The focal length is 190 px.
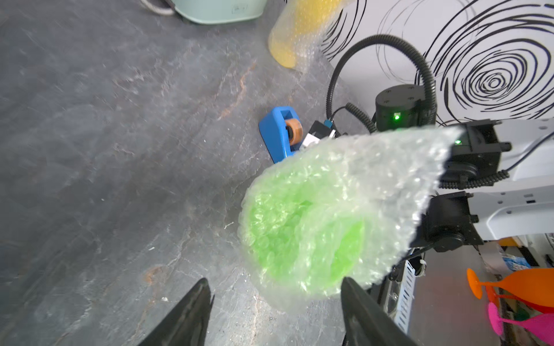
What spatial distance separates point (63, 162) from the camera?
202 millimetres

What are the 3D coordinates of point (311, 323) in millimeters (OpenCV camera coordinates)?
(53, 204, 284)

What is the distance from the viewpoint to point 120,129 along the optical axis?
0.239 m

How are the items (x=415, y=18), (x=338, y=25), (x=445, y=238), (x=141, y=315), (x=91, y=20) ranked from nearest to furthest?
(x=141, y=315) < (x=91, y=20) < (x=445, y=238) < (x=415, y=18) < (x=338, y=25)

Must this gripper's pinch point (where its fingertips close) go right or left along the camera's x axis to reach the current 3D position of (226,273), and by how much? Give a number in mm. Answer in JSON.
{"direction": "left", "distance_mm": 62}

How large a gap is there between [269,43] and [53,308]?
502mm

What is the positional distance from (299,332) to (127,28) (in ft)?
1.576

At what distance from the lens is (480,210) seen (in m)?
0.301

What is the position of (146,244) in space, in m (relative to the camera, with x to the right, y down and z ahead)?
(-0.143, 0.072, 0.216)

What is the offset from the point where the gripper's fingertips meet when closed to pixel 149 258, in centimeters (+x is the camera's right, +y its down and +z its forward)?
(-13.9, 3.6, 11.8)

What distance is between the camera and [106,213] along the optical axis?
0.207 metres

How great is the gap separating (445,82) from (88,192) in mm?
736

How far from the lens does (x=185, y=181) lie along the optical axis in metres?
0.258

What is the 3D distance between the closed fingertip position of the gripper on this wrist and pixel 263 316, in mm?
201

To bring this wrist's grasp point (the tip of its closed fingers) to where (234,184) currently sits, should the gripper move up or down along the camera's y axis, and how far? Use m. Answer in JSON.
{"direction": "up", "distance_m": 0.037}

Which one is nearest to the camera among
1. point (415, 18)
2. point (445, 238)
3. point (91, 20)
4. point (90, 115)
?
point (90, 115)

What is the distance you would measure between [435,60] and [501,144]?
1.206ft

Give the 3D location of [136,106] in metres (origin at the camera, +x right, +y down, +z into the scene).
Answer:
(-0.184, -0.085, 0.257)

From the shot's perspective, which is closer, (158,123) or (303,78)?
(158,123)

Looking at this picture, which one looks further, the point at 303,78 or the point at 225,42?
the point at 303,78

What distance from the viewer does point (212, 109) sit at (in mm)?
316

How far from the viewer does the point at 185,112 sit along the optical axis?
0.950ft

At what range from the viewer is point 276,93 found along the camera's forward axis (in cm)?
40.9

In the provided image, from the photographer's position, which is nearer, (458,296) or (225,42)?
(225,42)

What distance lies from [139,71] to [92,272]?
0.797 feet

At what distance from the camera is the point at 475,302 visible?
0.548 meters

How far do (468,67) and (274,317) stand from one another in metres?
0.652
